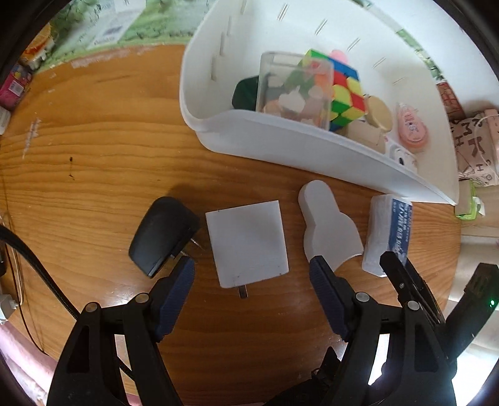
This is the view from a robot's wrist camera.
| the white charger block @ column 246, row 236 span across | 5cm |
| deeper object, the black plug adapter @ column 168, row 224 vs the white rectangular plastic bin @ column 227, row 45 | the white rectangular plastic bin |
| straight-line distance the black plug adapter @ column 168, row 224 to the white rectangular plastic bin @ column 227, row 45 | 19cm |
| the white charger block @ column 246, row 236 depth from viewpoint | 13cm |
